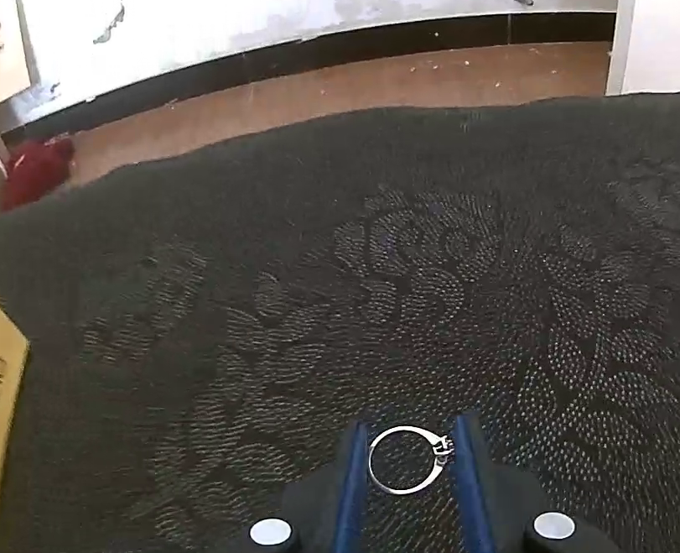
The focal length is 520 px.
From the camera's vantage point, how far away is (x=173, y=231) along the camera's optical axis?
31.9 centimetres

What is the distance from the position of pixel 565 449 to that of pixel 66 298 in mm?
294

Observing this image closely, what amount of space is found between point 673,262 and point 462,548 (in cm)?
18.7

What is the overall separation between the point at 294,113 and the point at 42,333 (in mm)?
1121

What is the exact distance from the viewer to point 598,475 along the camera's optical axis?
0.173 metres

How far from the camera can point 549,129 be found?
0.331 meters

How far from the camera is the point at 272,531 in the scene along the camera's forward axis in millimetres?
75

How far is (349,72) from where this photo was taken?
55.82 inches

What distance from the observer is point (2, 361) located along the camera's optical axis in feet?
0.794

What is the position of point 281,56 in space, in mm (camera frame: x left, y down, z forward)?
(186, -650, 1427)

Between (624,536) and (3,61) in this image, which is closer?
(624,536)

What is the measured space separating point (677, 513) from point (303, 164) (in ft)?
0.970

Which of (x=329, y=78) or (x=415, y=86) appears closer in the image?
(x=415, y=86)

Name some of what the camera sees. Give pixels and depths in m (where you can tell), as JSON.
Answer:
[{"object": "dark patterned cloth", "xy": [486, 230], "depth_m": 0.273}, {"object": "silver ring", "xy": [407, 461]}]

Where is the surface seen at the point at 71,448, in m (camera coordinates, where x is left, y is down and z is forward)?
(0.137, 0.083, 0.223)

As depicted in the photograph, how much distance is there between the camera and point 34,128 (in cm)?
146.7

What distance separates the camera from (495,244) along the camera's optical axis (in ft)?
0.869

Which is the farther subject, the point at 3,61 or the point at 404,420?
the point at 3,61
